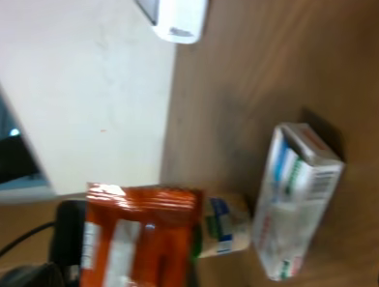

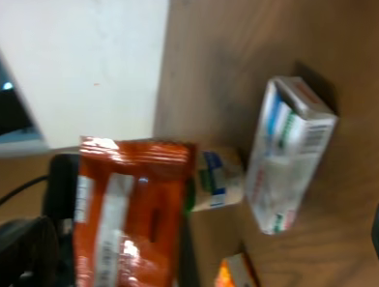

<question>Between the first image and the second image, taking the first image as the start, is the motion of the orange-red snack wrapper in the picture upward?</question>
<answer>Yes.</answer>
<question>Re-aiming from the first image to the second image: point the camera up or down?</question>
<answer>Down.</answer>
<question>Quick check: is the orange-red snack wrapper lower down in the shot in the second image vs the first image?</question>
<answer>No.</answer>
